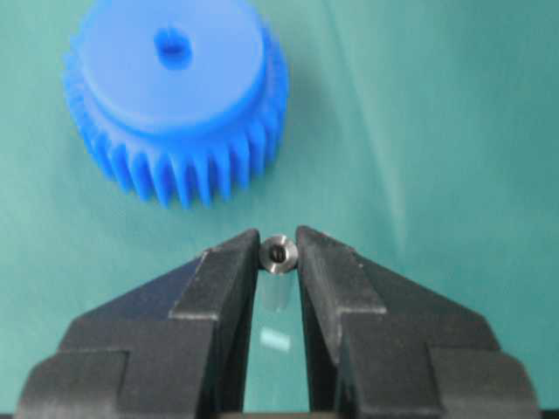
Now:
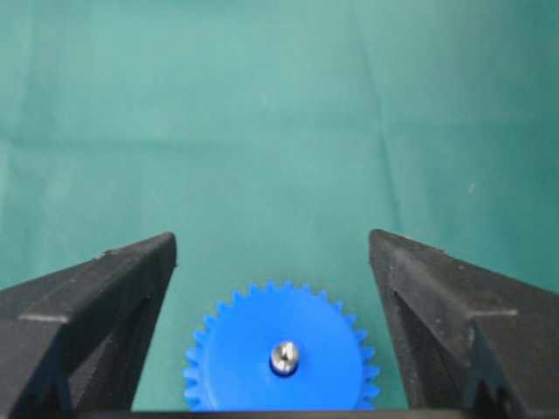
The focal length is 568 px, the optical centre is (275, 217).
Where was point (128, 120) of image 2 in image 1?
out of view
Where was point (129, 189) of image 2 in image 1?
out of view
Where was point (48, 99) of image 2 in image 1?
out of view
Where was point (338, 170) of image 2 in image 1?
out of view
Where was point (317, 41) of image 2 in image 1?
out of view
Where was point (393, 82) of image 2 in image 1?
out of view
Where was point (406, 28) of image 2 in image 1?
out of view
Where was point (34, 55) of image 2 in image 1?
out of view
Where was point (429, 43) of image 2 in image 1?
out of view
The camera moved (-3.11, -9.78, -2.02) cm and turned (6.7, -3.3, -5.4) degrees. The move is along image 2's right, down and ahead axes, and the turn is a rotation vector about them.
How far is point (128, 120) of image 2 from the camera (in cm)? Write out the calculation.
Same point in image 1: out of view, so can't triangulate
Estimated depth ≈ 31.6 cm
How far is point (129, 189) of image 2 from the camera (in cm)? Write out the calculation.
Same point in image 1: out of view, so can't triangulate
Estimated depth ≈ 29.7 cm
